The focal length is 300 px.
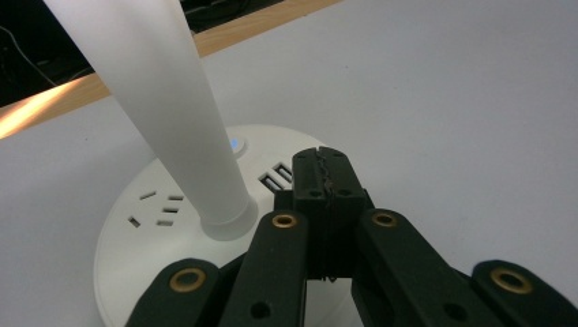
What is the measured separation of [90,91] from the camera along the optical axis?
0.293 m

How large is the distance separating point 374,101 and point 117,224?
171 millimetres

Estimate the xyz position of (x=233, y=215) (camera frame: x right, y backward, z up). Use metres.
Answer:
(-0.021, -0.112, -0.020)

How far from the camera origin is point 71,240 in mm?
162

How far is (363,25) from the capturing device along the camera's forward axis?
28.0cm

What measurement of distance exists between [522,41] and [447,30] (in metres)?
0.056

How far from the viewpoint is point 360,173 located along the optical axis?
16.9 cm

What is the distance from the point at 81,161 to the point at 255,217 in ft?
0.507

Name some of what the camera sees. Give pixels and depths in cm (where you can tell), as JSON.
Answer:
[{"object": "tapered white stem", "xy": [169, 102], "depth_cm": 6.8}, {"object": "small blue-lit button", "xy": [235, 143]}]

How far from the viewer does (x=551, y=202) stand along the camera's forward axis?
14.4 centimetres

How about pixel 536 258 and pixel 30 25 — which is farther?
pixel 30 25

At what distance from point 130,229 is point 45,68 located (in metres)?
1.640

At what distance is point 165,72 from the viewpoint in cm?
6.3

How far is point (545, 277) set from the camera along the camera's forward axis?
0.123 m

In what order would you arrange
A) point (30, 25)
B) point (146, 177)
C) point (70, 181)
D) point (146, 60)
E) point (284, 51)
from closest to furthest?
point (146, 60)
point (146, 177)
point (70, 181)
point (284, 51)
point (30, 25)

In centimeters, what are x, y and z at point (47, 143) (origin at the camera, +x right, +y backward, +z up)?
(-18.1, -21.9, 1.5)

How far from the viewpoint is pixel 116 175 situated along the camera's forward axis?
0.625 feet

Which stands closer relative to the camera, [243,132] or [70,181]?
[243,132]
